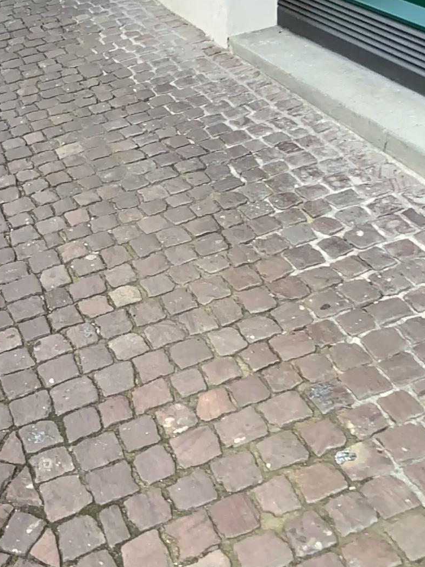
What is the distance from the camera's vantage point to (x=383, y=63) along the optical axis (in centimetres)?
341

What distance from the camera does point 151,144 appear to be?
3.37 metres

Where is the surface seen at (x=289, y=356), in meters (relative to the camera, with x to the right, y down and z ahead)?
(0.20, 0.19, 2.27)

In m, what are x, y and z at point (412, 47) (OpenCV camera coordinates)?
(0.75, -0.88, 3.23)

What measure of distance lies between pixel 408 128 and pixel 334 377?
1.24 m

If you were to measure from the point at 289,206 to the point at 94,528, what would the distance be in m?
1.36

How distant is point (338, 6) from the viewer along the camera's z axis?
3603 mm

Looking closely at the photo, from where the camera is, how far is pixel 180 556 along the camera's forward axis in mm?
1814

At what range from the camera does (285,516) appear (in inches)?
73.5

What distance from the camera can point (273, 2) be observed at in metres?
4.10

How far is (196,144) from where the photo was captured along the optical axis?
3331 mm

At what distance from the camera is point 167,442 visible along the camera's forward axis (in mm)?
2078

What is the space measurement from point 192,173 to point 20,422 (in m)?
1.28

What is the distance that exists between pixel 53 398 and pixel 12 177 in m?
1.28

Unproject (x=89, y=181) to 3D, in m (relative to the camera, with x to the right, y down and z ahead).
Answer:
(-0.45, -0.37, 3.16)

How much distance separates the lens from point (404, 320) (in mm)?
2344

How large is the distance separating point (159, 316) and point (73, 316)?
0.84ft
